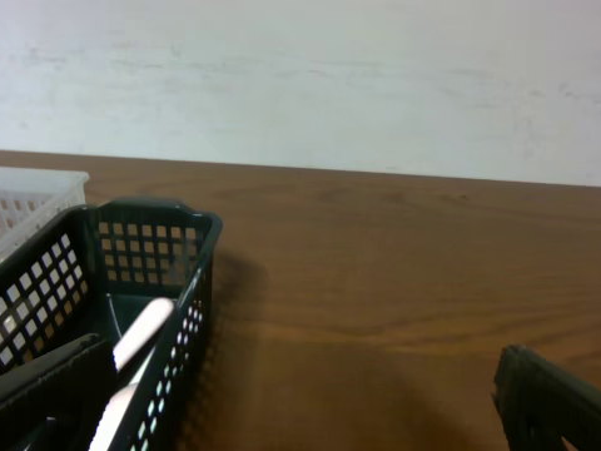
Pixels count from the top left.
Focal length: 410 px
The distance separating the green basket at (x=93, y=301) from the fingertips is 305 mm.
The gripper's remaining advance to be level with the white handle at (x=137, y=332) is 176 mm.
The horizontal offset in the image from the tool tip to the white handle at (x=137, y=332) is 128 mm to the left.
